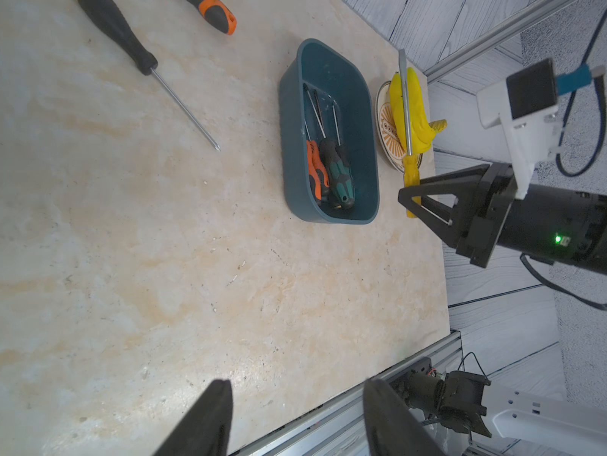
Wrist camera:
> Do you think the point at (x=69, y=276) or the point at (x=472, y=65) is closer to the camera?
point at (x=69, y=276)
> When you look at this photo, can you tell me which of the two, the point at (x=380, y=55) or the point at (x=545, y=200), is positioned farther away from the camera that took it?
point at (x=380, y=55)
> Which sits further from the lens, the point at (x=161, y=215) or the point at (x=194, y=426)?
point at (x=161, y=215)
> What's the camera depth reading for the point at (x=544, y=87)? Give it in m. No need to be exact. Number only.
0.19
> Q: distance between the point at (x=472, y=65) and the point at (x=380, y=55)? Give it in m. No need to be exact. Number only.
0.31
> I'd like to know the distance between the point at (x=545, y=200) and the point at (x=544, y=87). Give it in m. No need to be exact. Number only.
0.08
> What's the distance between the point at (x=69, y=276) and the point at (x=194, y=426)? Give it in m. No need to be exact. Number only.
0.23
